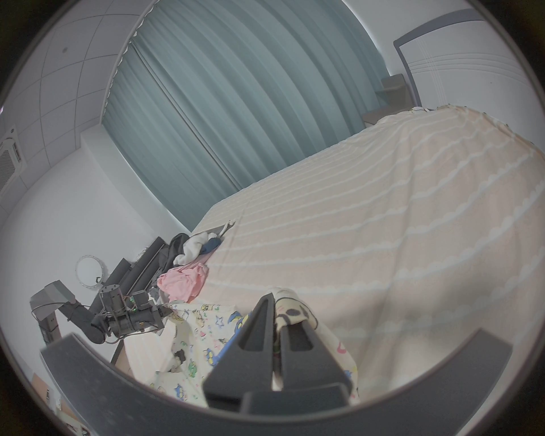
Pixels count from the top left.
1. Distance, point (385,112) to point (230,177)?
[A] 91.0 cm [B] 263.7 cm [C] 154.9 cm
[C] 154.9 cm
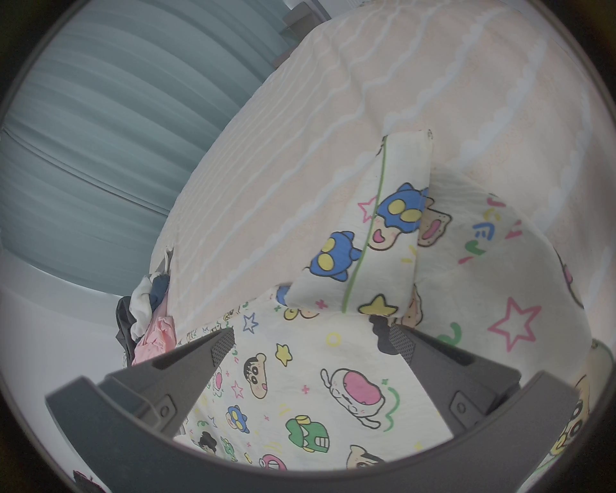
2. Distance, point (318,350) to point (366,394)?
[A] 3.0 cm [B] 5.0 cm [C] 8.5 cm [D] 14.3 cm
[B] 5.0 cm
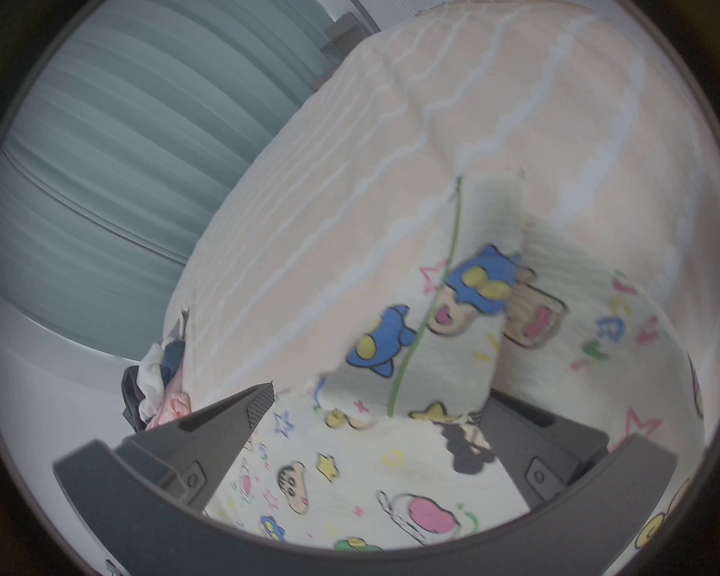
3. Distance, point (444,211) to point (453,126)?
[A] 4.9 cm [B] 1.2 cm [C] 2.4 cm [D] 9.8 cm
[D] 9.8 cm
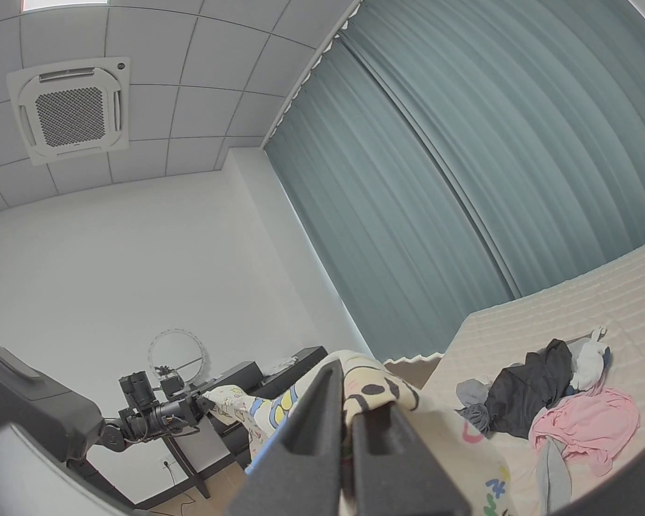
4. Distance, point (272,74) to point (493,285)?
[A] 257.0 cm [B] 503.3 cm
[A] 257.0 cm
